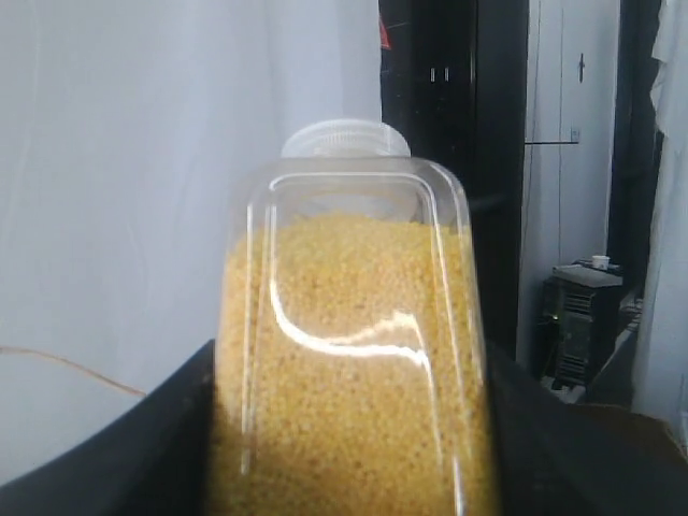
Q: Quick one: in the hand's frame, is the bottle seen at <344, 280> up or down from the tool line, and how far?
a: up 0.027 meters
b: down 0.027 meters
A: a: up 0.027 meters
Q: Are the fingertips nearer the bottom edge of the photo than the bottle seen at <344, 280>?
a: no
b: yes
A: b: yes
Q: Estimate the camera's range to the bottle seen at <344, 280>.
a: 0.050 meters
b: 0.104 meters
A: b: 0.104 meters
